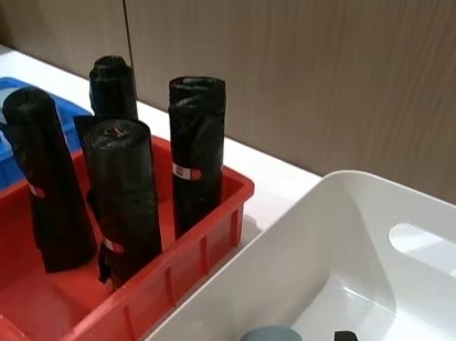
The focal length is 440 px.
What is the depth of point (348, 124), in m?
0.48
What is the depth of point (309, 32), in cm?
45.7
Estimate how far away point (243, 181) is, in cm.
41.1
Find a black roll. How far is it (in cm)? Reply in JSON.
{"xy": [197, 97], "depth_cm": 33.9}
